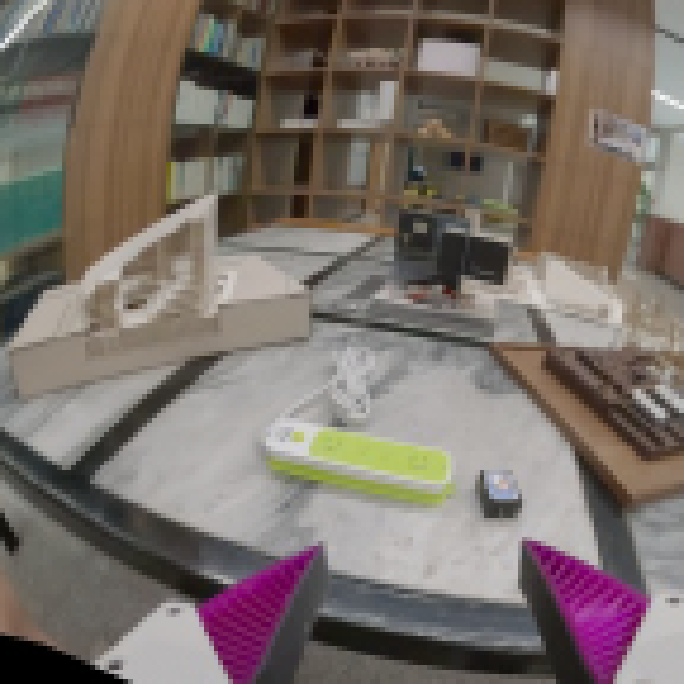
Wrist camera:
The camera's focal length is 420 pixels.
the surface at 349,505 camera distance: 0.39 meters
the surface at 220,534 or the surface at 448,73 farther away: The surface at 448,73
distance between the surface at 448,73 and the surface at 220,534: 3.14 meters
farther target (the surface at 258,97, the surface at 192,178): The surface at 258,97
